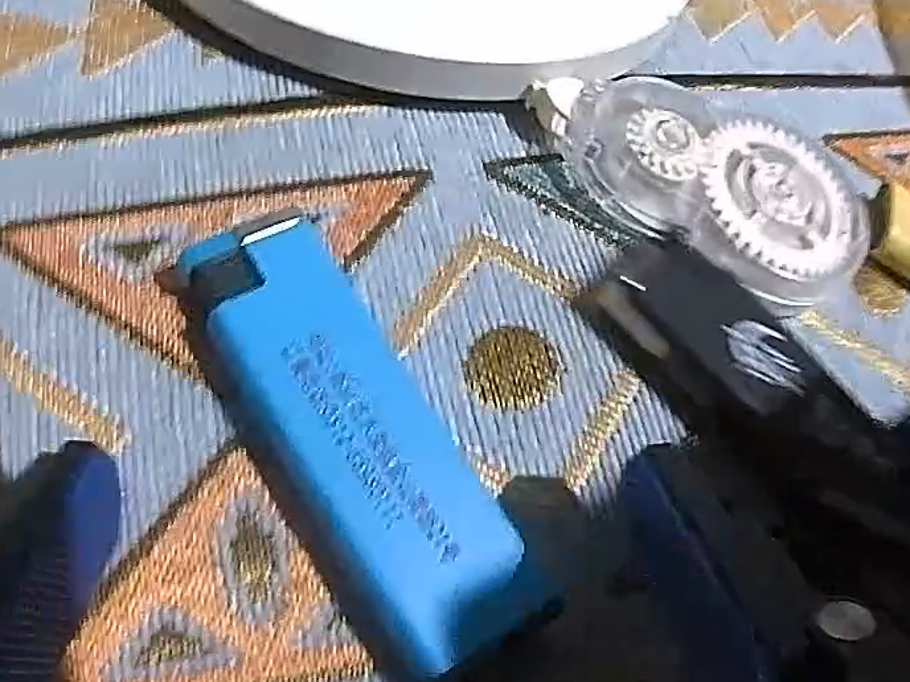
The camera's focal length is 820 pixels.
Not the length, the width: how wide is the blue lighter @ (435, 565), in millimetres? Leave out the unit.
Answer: 25
